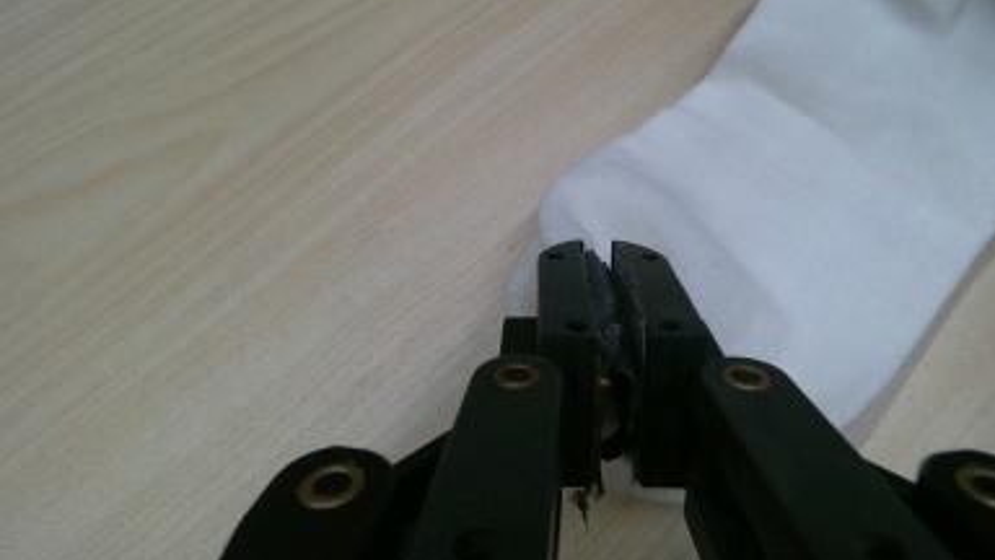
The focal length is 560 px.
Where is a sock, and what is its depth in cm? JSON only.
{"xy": [822, 185], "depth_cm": 14.1}
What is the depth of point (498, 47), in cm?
17.5
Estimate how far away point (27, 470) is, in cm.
11.9
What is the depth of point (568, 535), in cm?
10.6
